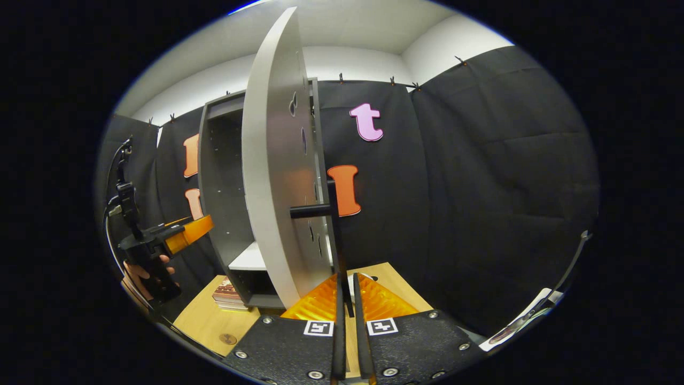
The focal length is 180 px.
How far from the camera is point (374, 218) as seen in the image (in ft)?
2.991

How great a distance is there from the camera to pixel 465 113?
65.7 centimetres

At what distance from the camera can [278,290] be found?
0.363 ft

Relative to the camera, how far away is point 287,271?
0.109 meters

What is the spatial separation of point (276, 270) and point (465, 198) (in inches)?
38.87

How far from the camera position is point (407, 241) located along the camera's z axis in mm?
958

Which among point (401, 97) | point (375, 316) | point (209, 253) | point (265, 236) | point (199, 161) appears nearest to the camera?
point (375, 316)

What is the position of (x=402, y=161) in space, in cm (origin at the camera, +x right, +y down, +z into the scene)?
(33.5, -22.5, 92.4)

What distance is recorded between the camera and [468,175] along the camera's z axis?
0.748 meters

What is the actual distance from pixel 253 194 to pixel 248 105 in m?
0.070

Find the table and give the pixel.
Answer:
(203, 321)

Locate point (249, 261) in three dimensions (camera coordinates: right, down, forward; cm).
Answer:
(-31.5, 24.5, 47.8)

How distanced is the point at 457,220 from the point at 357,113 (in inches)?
35.29

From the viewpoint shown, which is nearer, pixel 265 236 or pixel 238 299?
pixel 265 236

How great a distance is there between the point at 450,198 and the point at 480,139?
0.425m

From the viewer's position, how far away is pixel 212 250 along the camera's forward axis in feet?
2.169

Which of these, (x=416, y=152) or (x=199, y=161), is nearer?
(x=199, y=161)

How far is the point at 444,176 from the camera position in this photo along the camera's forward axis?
34.75 inches
